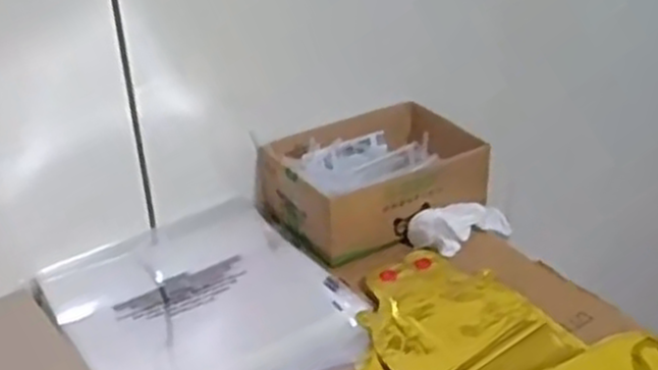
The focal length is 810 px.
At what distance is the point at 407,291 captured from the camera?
66.7 cm

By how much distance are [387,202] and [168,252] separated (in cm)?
21.1

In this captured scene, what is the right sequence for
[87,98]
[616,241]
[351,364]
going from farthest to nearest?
[616,241]
[87,98]
[351,364]

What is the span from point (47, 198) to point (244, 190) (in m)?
0.178

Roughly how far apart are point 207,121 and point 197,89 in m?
0.032

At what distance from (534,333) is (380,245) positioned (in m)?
0.171

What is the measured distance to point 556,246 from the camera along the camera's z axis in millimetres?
1401

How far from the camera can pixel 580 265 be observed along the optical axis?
4.591 ft

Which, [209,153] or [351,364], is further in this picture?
[209,153]

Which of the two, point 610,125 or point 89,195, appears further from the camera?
point 610,125

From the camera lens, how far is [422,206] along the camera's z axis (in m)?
0.746

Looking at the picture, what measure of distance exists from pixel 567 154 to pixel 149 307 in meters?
0.870

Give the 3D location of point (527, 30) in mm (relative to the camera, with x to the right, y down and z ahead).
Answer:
(307, -240, 1254)

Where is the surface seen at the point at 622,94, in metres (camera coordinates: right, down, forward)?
(0.472, -0.145, 1.298)

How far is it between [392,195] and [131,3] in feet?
0.894

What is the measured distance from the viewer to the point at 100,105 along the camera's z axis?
2.232 feet

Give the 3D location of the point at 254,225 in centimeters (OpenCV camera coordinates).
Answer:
(-7.2, 3.9, 78.0)

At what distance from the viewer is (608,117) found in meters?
1.319

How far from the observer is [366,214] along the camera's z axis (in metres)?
0.715

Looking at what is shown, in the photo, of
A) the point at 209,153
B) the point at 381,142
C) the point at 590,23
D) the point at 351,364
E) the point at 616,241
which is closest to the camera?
the point at 351,364

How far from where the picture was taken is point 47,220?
0.710 metres

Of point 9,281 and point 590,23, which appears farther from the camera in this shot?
point 590,23

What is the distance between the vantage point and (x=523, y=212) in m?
1.384
